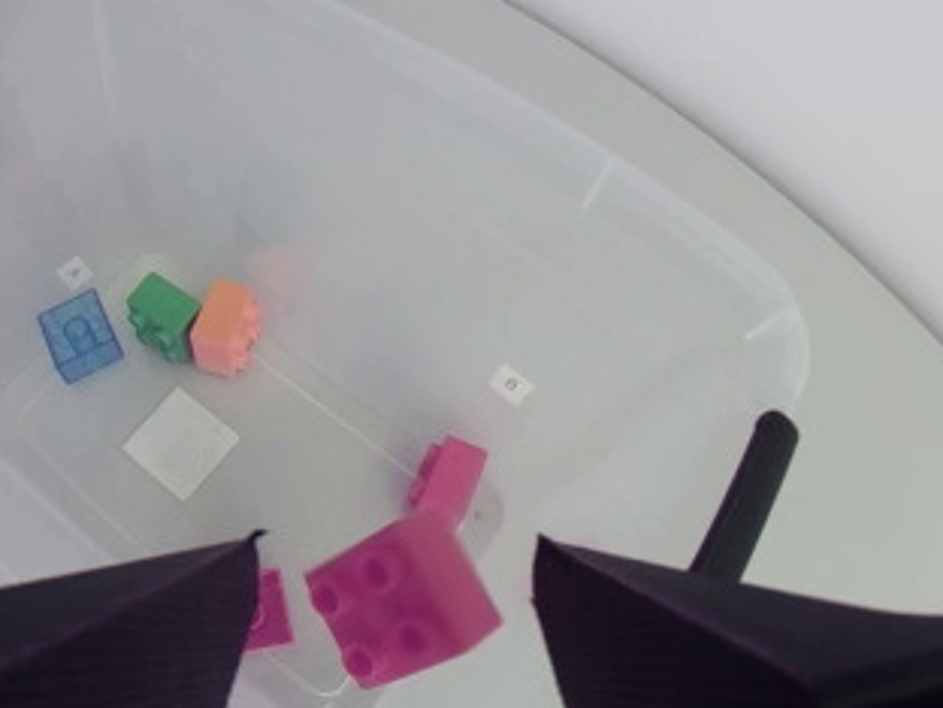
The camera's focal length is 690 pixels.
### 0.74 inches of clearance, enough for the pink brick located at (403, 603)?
no

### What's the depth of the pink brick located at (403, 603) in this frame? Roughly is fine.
6 inches

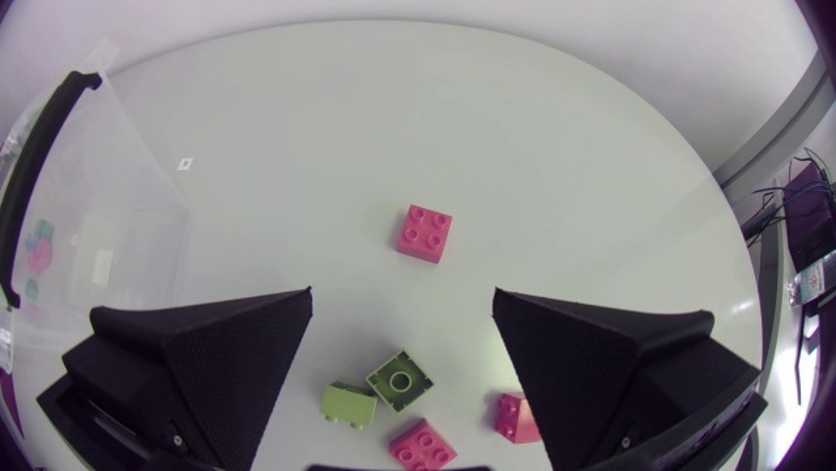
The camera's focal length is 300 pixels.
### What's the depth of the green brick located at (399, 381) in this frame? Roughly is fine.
6 inches

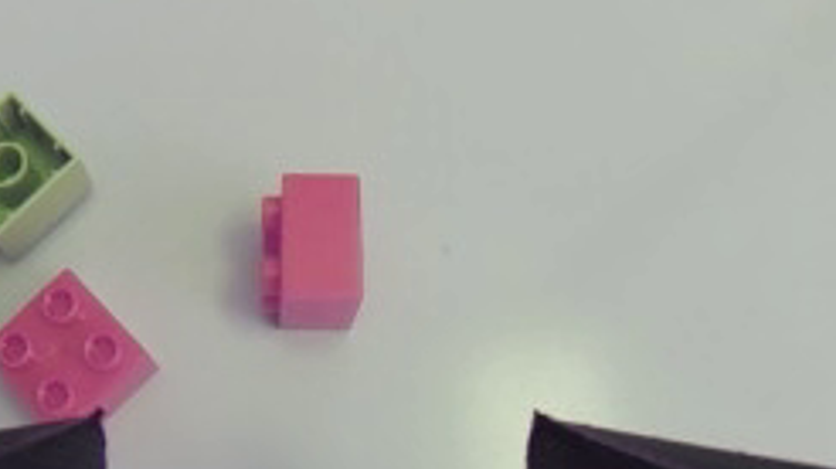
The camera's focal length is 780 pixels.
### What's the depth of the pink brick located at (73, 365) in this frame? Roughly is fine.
7 inches

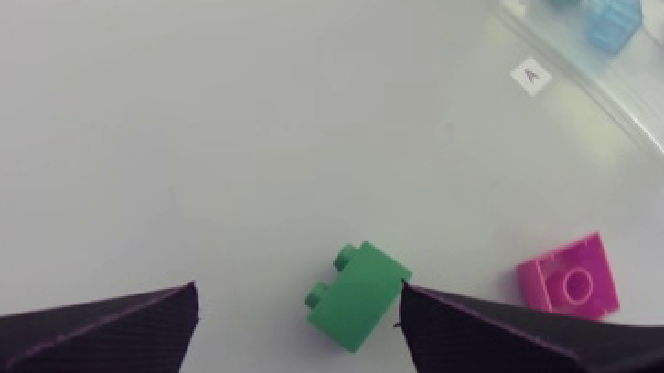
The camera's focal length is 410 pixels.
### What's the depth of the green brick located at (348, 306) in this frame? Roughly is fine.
5 inches

